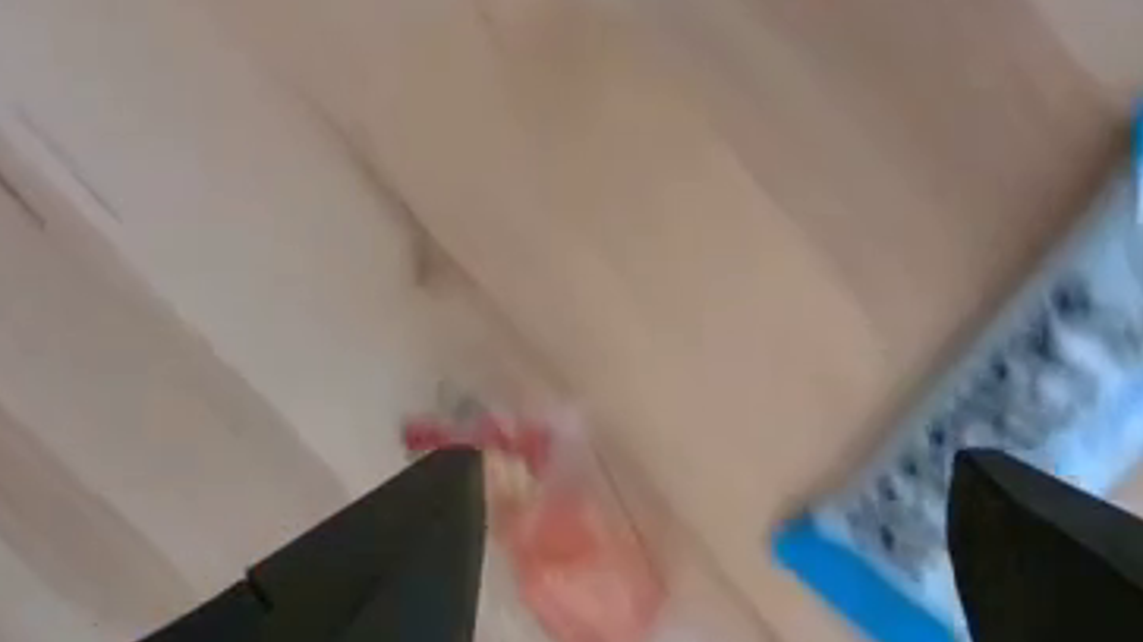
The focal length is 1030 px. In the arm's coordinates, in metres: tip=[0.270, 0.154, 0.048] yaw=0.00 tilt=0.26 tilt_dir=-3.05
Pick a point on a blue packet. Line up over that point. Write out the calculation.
Blue packet: pixel (1078, 369)
Spot straight below the gripper: (806, 334)
Gap right in the image ≈ 0.038 m
Gap up in the image ≈ 0.001 m
Image right, in the arm's axes = (cos(yaw), sin(yaw)) = (cos(0.00), sin(0.00)) = (1.000, 0.000)
Image up, in the arm's axes = (-sin(yaw), cos(yaw)) = (0.000, 1.000)
Move = gap right × image right + gap up × image up = 0.038 × (1.000, 0.000) + 0.001 × (0.000, 1.000) = (0.038, 0.001) m
New position = tip + move = (0.270, 0.154) + (0.038, 0.001) = (0.308, 0.155) m
Distance to move = √(0.038² + 0.001²) = 0.038 m
Lined up to begin with (within 0.02 m)? 0.038 ≥ 0.02, so no
